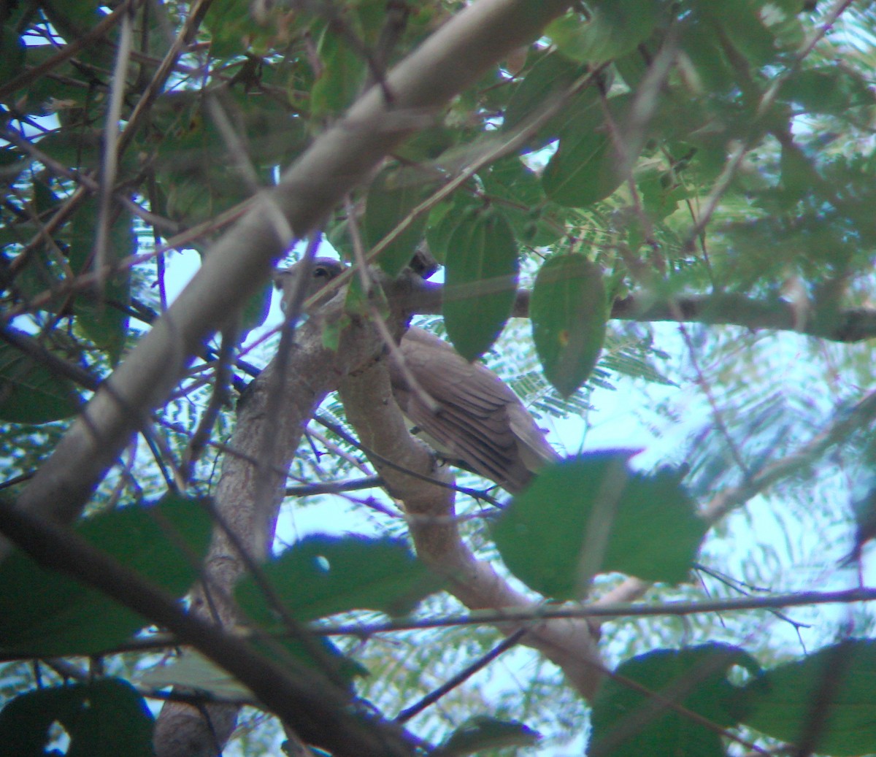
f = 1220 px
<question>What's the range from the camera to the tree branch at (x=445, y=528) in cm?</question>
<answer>79.7 cm.</answer>
